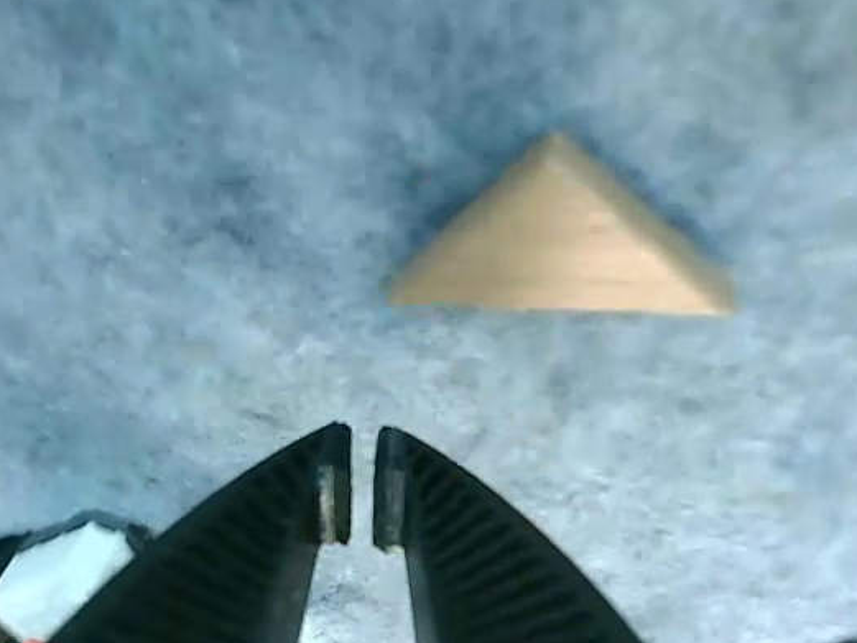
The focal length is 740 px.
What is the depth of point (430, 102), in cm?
9.6
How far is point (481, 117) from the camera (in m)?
0.096
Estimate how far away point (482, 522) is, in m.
0.102
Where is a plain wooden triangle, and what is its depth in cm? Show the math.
Position in the image: (560, 247)
Edge pixels: (561, 310), (566, 137)
Size in the image = √((566 − 561)² + (310 − 137)²) = 173 px
Physical size ≈ 2.4 cm
Depth = focal length × physical size ÷ size in the image = 740 × 2.4 ÷ 173 = 10.3 cm
